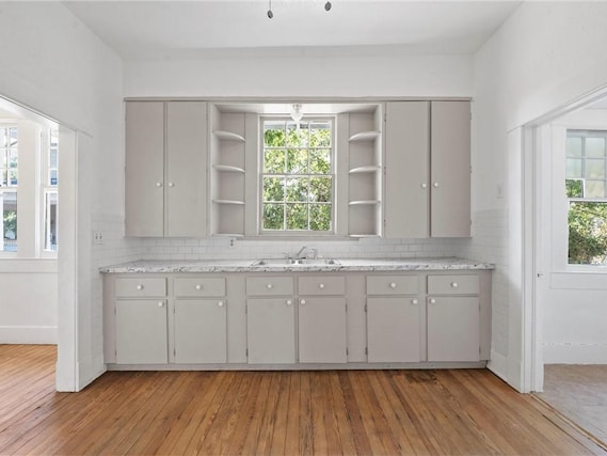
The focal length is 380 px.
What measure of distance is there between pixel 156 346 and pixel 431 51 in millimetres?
3728

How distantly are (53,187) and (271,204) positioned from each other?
247 centimetres

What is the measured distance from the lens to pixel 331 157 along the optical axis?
4254 mm

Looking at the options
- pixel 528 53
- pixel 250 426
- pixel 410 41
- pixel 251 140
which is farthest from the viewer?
pixel 251 140

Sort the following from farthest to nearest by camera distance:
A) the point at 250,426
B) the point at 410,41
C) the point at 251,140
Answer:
the point at 251,140 > the point at 410,41 > the point at 250,426

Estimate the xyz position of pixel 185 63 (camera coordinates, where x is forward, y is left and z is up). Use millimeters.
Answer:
(3747, 1162, 1611)

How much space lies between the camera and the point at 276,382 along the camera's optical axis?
3167mm

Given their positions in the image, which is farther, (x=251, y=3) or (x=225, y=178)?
(x=225, y=178)

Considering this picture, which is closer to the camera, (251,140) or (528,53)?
(528,53)

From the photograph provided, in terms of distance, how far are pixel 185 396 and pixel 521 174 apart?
3.10 metres

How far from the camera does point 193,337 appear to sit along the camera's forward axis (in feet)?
11.1

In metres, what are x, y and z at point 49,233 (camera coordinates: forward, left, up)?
(4.34, 2.90, -0.06)

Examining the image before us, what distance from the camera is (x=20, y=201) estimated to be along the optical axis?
421 cm

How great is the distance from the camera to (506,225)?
3231mm

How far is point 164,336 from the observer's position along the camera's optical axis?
338 cm

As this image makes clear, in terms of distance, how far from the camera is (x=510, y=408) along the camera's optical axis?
8.92 feet

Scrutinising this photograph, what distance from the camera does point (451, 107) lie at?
373 cm

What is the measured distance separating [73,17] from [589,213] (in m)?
5.04

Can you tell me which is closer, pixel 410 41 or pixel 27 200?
pixel 410 41

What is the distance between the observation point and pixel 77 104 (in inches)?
120

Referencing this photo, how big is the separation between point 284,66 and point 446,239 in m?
2.44

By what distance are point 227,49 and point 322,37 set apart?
35.5 inches

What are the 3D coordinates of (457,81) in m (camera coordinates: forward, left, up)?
(3.76, -1.50, 1.42)
